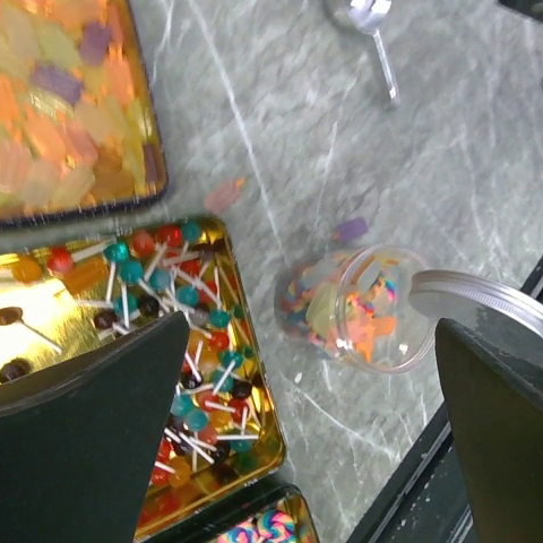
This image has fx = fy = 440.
Say whether the arm needs to shift left or right to align with the jar.
Right.
The gripper must shift which way to line up with the round silver metal lid, left or right?
Right.
What's the distance to the jar from the camera position? [millimetres] Roughly is fine.
296 millimetres.
Advance the TCP 60 millimetres along its approach direction: would it remain short of the round silver metal lid? Yes or no?
No.
